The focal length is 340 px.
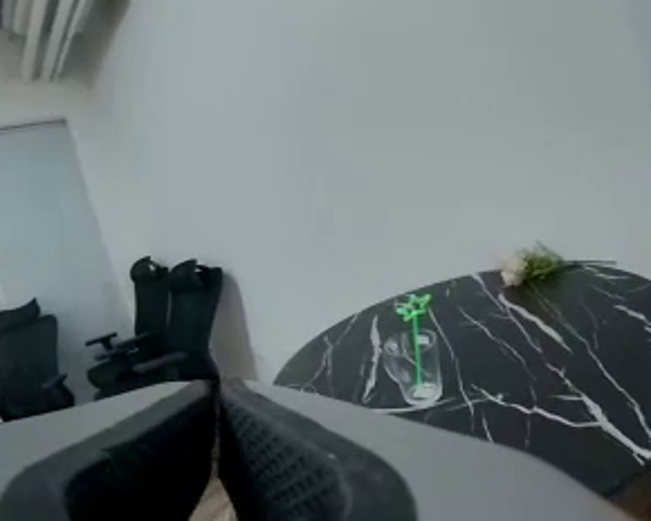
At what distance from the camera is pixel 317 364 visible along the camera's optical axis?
2.674 feet

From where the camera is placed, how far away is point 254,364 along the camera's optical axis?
201.6 centimetres

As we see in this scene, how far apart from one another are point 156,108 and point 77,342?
1854 millimetres

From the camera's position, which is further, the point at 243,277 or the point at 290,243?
the point at 243,277

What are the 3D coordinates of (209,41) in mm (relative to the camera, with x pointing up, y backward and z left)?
(1045, -1340, 496)

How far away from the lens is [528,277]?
861 mm

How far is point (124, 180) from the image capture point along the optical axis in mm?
2319

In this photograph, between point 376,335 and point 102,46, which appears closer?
point 376,335

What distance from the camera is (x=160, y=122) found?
178.3 centimetres

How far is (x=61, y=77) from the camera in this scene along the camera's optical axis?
81.00 inches

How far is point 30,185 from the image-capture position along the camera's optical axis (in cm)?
187.3

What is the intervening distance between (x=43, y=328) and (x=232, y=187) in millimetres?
1593

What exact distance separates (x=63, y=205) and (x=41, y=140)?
1.963ft

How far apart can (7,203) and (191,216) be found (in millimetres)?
1507

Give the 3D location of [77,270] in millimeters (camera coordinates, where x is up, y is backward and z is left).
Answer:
(-132, -2142, 1870)

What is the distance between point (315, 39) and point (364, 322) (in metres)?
0.957

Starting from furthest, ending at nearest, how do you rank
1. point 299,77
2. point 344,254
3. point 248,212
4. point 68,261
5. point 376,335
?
point 68,261 → point 248,212 → point 344,254 → point 299,77 → point 376,335

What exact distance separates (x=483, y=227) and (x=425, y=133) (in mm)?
324

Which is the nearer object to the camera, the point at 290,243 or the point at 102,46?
the point at 290,243

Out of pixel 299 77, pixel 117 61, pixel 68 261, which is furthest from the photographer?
pixel 68 261

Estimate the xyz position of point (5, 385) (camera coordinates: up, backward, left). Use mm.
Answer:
(-888, -1473, 1904)

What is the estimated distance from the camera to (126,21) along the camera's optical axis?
163.5cm

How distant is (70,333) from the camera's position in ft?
6.779
